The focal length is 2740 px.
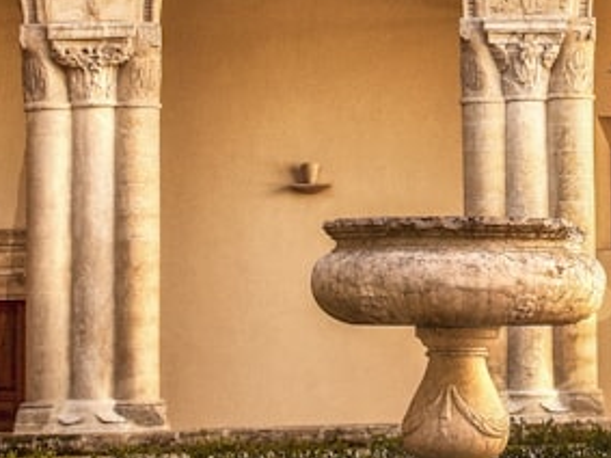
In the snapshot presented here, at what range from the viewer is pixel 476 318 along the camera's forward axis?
11435mm

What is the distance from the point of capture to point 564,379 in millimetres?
20843

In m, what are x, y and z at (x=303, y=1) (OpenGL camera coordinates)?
(-0.02, 1.97, -23.74)

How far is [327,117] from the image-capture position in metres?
23.8

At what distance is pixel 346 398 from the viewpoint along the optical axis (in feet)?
77.6

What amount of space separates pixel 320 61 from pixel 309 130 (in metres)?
0.61

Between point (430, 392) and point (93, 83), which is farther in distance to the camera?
point (93, 83)

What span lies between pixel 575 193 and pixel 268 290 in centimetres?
382

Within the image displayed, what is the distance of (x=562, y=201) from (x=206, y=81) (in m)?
4.13

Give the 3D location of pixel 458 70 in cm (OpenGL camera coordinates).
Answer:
(132, 137, -2368)

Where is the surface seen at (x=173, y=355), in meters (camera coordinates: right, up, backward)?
(-1.11, -1.08, -23.64)

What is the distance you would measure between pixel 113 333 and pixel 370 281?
9.70 meters

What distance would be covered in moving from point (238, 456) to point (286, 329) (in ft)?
16.1

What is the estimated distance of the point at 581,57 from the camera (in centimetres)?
2084

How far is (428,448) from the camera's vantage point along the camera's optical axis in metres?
11.7

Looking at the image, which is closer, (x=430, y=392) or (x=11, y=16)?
(x=430, y=392)

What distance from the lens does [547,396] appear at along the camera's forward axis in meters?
20.6

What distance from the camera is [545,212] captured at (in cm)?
2092

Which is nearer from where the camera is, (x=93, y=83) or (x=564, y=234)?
(x=564, y=234)

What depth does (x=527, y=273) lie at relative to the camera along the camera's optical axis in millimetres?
11409

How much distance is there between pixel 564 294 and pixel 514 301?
0.85ft
